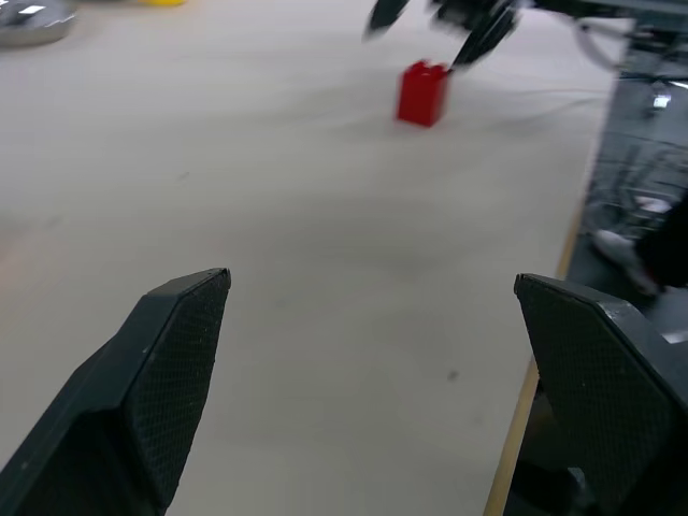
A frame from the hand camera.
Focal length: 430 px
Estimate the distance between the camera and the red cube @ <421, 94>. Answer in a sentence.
From where the picture was taken, the red cube @ <421, 94> is about 32.9cm away.

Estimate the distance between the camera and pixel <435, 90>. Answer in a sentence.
From where the picture was taken, pixel <435, 90> is about 32.4cm away.

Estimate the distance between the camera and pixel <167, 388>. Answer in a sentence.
From where the picture was taken, pixel <167, 388> is about 6.7cm away.

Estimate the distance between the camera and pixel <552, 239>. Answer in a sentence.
From where the picture was taken, pixel <552, 239> is about 23.4cm away.

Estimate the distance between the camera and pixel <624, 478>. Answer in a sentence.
From where the picture was taken, pixel <624, 478> is about 6.4cm away.

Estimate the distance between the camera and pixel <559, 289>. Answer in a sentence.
From where the picture was taken, pixel <559, 289> is about 8.6cm away.

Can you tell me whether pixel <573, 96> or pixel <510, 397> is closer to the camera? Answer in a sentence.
Of pixel <573, 96> and pixel <510, 397>, the one in front from the camera's view is pixel <510, 397>.

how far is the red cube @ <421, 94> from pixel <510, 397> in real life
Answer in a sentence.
The Euclidean distance from pixel <510, 397> to the red cube @ <421, 94> measures 24.8cm.

